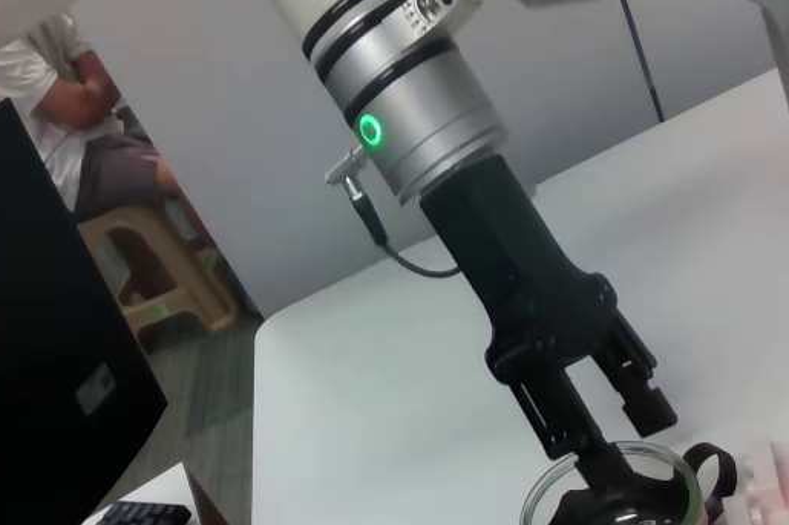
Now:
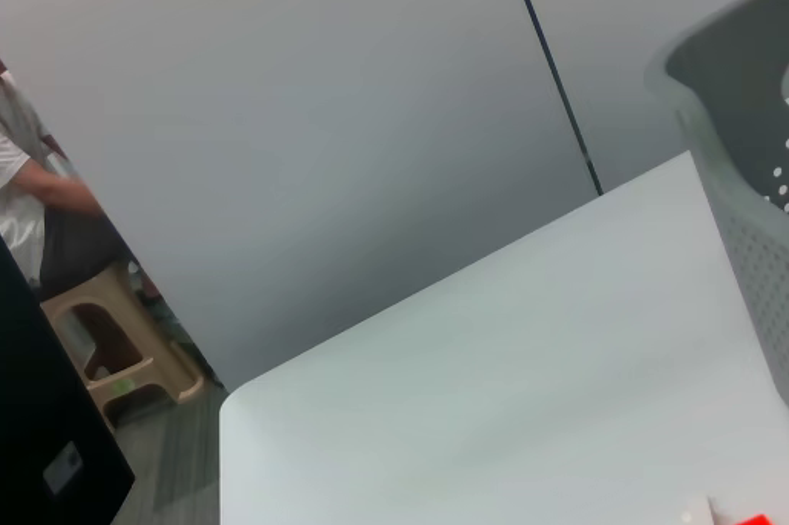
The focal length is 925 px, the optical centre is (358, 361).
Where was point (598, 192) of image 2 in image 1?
[658, 119]
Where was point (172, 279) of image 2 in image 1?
[209, 199]
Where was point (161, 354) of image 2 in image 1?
[195, 283]
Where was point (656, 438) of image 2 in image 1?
[714, 378]
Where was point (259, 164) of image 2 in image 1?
[302, 80]
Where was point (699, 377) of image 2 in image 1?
[763, 316]
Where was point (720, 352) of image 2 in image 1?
[787, 291]
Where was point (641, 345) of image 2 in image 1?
[700, 281]
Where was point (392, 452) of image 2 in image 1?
[432, 384]
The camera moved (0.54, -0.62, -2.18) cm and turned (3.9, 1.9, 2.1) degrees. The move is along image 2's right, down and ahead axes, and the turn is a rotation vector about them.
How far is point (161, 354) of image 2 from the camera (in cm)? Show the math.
In image 1: (195, 283)
Lens distortion: small
Corrected for the turn = (195, 283) rotated by (-3.9, -1.9, -2.1) degrees = (162, 352)
Disparity in y = 352 - 354 = -2 px, too small to triangulate
Depth by eye ~ 247.3 cm
